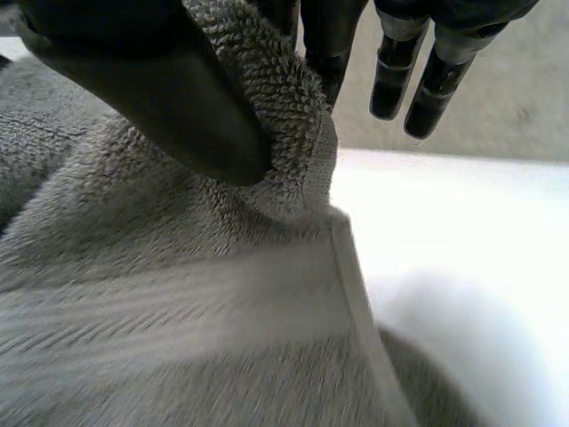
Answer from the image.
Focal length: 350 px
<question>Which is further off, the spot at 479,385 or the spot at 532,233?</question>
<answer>the spot at 532,233</answer>
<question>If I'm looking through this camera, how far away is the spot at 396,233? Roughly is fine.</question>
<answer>~0.43 m</answer>
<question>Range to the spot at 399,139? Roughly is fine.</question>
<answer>~0.67 m</answer>
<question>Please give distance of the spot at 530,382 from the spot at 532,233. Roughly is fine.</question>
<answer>~0.20 m</answer>
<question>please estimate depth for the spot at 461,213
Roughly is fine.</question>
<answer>~0.45 m</answer>
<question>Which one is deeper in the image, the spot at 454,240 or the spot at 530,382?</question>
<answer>the spot at 454,240</answer>
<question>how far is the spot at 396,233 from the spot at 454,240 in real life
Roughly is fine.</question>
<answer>~0.07 m</answer>
